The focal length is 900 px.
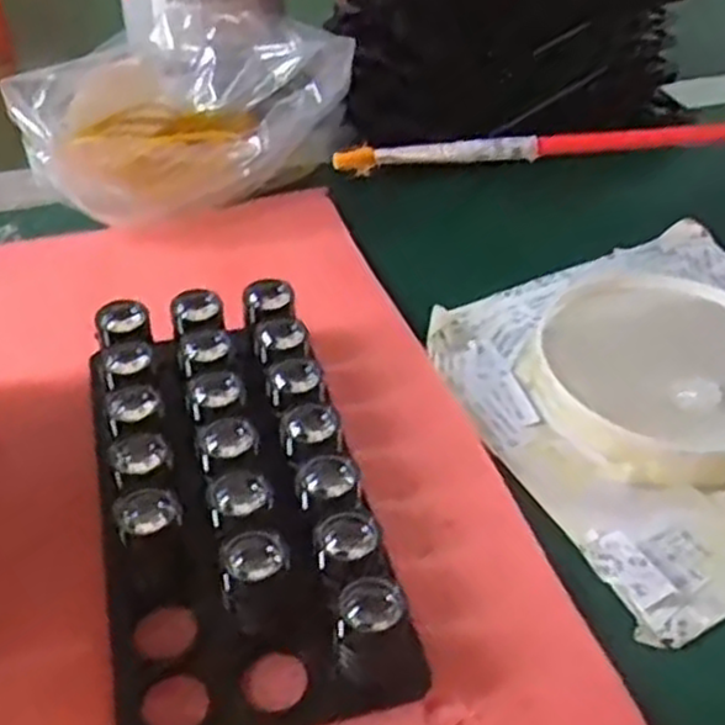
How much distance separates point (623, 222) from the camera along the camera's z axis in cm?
54.7

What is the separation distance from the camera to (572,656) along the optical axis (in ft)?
0.988

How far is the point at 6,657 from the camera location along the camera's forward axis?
0.298 metres

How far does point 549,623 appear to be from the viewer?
1.021 feet

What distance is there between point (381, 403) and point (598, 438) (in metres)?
0.093

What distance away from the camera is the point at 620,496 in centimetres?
37.3

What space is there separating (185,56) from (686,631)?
383 mm

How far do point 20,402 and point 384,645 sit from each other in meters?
0.196

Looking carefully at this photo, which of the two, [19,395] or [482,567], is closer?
[482,567]

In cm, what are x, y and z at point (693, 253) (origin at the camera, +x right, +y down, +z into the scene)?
(18.1, -6.0, 49.6)

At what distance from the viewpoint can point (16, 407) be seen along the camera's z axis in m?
0.388

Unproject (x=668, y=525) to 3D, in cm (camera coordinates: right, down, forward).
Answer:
(12.2, 6.5, 36.2)

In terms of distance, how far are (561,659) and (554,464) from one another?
0.102 metres

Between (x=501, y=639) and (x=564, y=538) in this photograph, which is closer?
(x=501, y=639)

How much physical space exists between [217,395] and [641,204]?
294mm

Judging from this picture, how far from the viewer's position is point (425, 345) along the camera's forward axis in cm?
43.5

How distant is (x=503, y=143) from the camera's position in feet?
0.898

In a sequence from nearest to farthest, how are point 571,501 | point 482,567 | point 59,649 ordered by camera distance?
point 59,649 → point 482,567 → point 571,501

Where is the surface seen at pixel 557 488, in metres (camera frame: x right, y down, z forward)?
(0.081, 0.052, 0.376)

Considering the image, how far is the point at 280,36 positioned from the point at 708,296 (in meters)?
0.267

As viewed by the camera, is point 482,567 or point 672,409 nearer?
point 482,567

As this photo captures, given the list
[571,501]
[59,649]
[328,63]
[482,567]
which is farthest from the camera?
[328,63]

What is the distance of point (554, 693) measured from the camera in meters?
0.293
